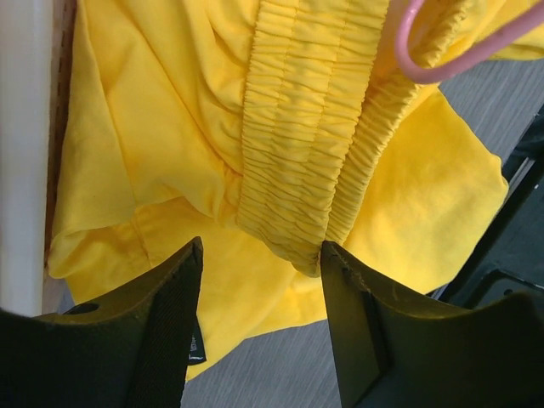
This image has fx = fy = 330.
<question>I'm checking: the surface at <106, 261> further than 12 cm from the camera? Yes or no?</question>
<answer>Yes</answer>
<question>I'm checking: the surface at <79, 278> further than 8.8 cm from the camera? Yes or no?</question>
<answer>Yes</answer>
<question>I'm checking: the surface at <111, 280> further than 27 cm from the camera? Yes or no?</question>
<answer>No</answer>
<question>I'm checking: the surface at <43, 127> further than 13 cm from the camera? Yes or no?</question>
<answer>No</answer>
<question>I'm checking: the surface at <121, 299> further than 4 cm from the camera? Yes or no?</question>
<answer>Yes</answer>
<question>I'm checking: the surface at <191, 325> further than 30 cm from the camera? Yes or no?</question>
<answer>No</answer>
